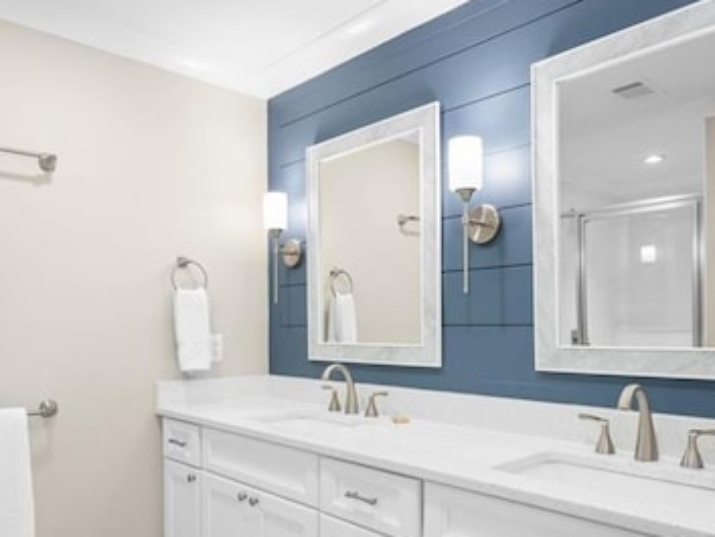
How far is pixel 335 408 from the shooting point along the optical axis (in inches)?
95.0

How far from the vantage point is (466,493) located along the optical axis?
1380mm

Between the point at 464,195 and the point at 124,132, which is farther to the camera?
the point at 124,132

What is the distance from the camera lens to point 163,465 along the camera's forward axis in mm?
2514

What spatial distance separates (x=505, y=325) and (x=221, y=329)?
1.39 metres

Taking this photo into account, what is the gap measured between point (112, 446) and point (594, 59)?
7.37 ft

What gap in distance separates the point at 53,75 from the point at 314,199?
1.16 meters

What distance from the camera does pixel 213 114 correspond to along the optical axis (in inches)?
113

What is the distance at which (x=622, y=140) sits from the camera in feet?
5.82

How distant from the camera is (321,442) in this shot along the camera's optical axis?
1.74 meters

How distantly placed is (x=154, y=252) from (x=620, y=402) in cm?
194

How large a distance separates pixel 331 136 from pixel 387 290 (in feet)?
2.62

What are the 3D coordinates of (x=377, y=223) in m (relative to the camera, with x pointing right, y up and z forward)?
(0.08, 0.18, 2.48)

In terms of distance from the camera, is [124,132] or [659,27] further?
[124,132]

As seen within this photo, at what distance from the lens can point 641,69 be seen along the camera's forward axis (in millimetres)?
1743

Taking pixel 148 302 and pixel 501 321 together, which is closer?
pixel 501 321

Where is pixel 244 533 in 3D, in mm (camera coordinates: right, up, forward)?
(-398, -932, 2003)

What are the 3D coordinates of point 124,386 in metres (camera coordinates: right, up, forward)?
(-0.98, -0.50, 2.44)

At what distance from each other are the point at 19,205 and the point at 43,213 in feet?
0.29

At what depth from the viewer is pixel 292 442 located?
5.96 feet

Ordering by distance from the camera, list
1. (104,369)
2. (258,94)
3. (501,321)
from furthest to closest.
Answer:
(258,94)
(104,369)
(501,321)

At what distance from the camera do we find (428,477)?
4.72 feet

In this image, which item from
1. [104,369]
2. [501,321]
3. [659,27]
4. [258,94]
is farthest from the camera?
[258,94]
